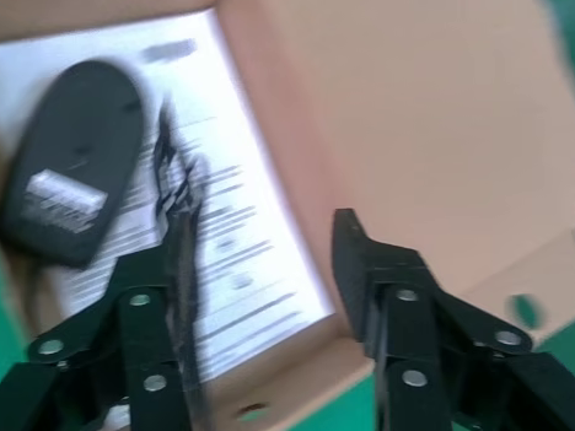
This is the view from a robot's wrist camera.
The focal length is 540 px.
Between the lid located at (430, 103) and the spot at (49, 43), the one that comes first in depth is the spot at (49, 43).
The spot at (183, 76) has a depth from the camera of 30.2 centimetres.
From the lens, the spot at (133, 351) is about 9.9 centimetres away.
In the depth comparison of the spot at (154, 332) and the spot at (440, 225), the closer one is the spot at (154, 332).
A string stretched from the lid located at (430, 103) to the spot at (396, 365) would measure 24.3 centimetres.
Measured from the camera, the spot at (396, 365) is 10.0 centimetres away.
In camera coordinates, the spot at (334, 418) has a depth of 32.7 centimetres.
